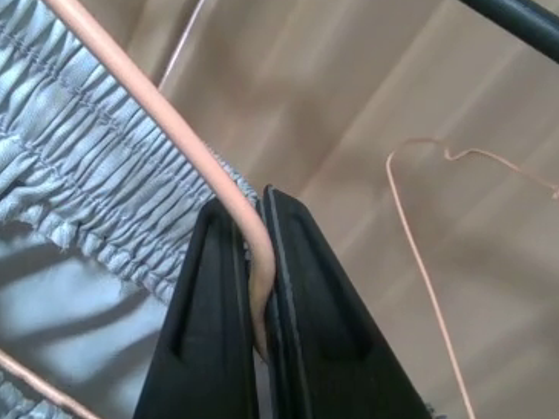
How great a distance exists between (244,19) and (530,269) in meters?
0.481

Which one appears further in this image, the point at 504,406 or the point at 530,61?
the point at 504,406

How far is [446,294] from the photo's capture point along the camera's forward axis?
0.721 meters

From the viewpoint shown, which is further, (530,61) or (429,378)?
(429,378)

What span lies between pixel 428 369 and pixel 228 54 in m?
0.554

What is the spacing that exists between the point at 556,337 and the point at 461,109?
1.137 ft

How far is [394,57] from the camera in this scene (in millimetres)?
602

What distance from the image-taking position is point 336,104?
0.645 m

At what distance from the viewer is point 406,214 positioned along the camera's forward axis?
2.256ft

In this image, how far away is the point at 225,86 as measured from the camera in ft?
2.193

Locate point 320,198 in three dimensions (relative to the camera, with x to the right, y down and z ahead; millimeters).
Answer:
(56, -15, 714)

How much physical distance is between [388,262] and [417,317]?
10.0 cm

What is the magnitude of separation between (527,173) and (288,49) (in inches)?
12.53

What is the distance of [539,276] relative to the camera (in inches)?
26.24

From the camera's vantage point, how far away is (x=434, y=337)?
75.6cm

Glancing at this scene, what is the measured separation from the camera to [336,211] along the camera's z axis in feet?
2.348

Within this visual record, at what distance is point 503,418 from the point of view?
2.612 ft

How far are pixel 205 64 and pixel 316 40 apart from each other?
150 millimetres

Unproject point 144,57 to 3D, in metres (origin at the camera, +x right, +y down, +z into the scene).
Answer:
(-0.188, -0.212, 0.679)

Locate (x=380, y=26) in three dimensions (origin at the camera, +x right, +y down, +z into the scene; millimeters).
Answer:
(112, -208, 589)
